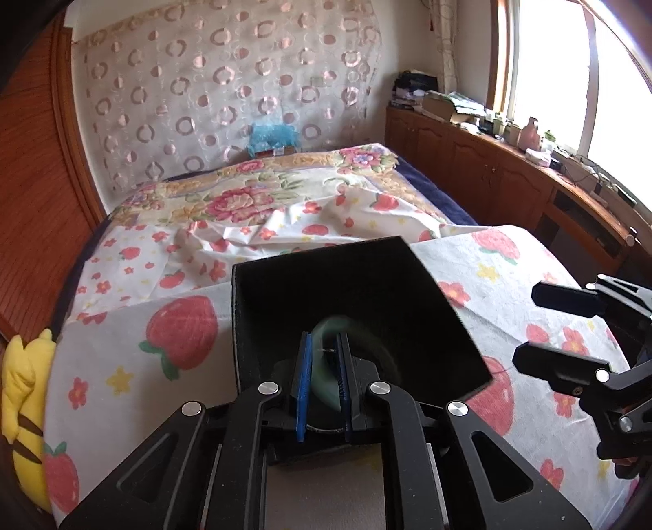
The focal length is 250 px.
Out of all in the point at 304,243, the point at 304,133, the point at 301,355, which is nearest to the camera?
the point at 301,355

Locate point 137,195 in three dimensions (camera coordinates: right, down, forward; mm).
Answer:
(-932, -404, 930)

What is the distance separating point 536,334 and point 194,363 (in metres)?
0.315

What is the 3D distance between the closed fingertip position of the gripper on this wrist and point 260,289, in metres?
0.071

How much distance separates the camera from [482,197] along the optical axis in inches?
47.40

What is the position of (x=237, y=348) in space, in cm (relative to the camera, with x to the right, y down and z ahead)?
(-4.6, 3.7, 12.2)

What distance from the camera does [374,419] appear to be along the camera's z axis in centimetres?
6.7

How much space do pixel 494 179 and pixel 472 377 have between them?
4.621ft

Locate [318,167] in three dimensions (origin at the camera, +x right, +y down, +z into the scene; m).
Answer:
(-0.035, -0.520, 1.108)

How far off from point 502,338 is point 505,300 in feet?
0.168

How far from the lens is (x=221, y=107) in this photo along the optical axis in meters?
1.372

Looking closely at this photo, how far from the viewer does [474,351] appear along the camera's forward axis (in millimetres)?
118

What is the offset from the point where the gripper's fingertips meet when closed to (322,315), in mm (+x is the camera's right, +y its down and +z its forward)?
(-2, -5, 65)

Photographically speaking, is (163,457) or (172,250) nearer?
(163,457)

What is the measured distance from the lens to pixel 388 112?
1.733 m

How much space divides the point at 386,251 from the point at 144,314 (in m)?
0.233

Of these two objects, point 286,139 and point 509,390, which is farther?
point 286,139

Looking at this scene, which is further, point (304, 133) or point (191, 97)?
point (304, 133)

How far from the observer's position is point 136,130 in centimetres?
118.6

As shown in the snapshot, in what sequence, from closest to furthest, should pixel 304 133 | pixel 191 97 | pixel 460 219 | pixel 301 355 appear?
1. pixel 301 355
2. pixel 460 219
3. pixel 191 97
4. pixel 304 133

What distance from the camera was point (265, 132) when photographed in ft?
5.279

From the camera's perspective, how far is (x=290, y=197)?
0.908 metres

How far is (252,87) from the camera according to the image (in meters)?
1.357

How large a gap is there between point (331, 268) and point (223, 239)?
611mm

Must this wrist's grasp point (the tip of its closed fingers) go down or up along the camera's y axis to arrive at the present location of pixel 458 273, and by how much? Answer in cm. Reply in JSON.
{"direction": "up", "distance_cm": 3.9}

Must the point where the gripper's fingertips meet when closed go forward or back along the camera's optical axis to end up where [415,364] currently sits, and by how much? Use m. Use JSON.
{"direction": "forward", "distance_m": 0.031}

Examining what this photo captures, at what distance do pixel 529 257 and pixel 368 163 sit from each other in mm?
1020
